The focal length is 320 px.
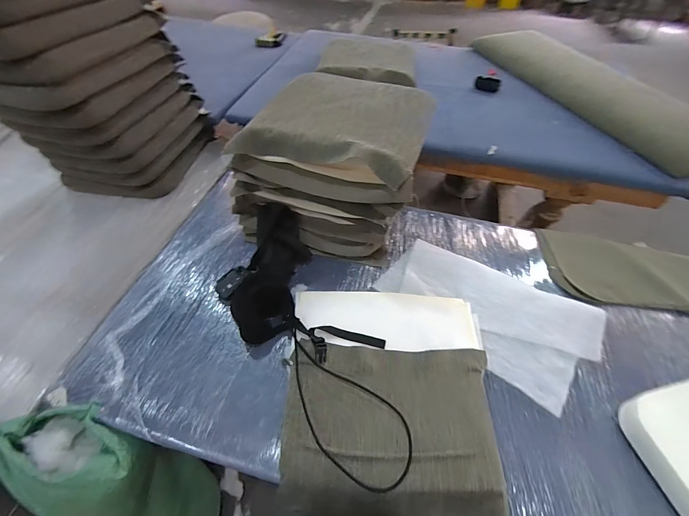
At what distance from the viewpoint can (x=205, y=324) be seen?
87.8 centimetres

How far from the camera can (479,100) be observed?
142.2 centimetres

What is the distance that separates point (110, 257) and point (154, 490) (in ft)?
2.23

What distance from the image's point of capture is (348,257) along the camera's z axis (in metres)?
1.02

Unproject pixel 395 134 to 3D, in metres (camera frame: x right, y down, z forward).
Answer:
(0.121, -0.296, 0.776)

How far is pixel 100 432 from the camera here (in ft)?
2.35

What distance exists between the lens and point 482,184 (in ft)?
6.94

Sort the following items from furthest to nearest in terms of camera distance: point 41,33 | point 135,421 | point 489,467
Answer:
1. point 41,33
2. point 135,421
3. point 489,467

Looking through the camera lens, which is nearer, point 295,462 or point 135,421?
point 295,462

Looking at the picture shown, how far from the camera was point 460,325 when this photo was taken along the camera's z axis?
80.7 cm

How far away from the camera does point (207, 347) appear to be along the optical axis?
0.84m

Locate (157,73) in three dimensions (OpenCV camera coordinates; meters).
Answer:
(-0.606, -0.598, 1.050)

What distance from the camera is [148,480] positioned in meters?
0.81

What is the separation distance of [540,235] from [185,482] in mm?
1312

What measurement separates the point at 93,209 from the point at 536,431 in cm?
150.2

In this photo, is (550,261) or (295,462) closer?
(295,462)

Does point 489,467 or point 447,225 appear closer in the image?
point 489,467

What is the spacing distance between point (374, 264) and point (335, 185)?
31.5 cm

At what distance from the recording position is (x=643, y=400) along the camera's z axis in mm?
733

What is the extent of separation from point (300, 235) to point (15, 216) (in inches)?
38.96

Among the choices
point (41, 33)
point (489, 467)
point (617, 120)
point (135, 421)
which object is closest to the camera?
point (489, 467)

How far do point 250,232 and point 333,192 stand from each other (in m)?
0.39

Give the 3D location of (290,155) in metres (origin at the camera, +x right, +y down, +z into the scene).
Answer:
(-0.131, -0.247, 0.778)
